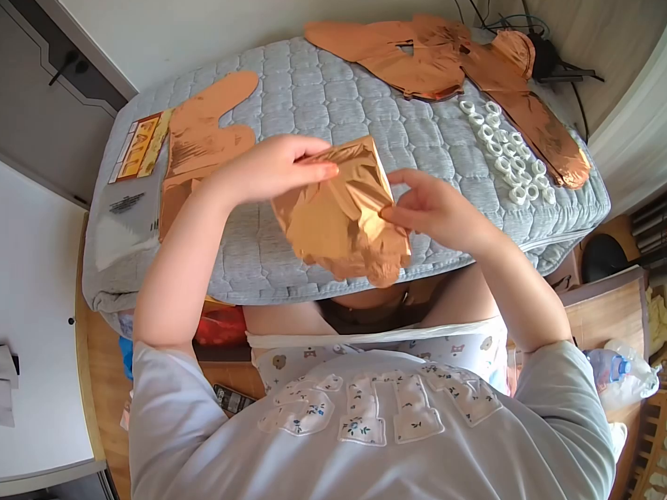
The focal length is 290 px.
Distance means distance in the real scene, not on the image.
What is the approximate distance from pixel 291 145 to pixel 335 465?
315 millimetres

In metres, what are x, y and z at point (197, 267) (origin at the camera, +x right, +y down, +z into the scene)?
(-0.150, 0.019, 0.291)

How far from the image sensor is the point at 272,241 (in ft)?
1.430

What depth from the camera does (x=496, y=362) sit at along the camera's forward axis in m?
0.588

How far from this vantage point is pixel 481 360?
0.512m

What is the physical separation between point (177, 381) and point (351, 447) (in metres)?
0.191

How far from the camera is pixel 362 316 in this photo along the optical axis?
3.506ft

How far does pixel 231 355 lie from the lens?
0.711 m

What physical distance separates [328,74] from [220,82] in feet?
0.845

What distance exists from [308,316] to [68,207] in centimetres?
204.6

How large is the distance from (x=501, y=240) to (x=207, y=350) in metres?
0.770

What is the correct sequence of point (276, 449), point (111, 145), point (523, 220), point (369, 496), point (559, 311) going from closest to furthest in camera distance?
point (369, 496), point (276, 449), point (559, 311), point (523, 220), point (111, 145)

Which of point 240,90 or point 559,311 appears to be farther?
point 240,90

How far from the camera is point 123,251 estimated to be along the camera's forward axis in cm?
44.9

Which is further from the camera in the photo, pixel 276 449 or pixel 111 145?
pixel 111 145

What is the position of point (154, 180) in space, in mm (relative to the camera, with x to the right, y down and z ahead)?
(-367, -146, 495)

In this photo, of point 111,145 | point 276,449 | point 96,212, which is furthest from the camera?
point 111,145

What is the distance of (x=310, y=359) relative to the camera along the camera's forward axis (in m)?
0.561

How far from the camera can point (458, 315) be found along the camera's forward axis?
21.64 inches

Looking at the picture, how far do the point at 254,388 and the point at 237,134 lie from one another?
0.627 meters

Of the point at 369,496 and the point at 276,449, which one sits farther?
the point at 276,449

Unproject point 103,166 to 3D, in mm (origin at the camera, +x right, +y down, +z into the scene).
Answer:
(-579, -217, 532)

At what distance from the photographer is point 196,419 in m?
0.226
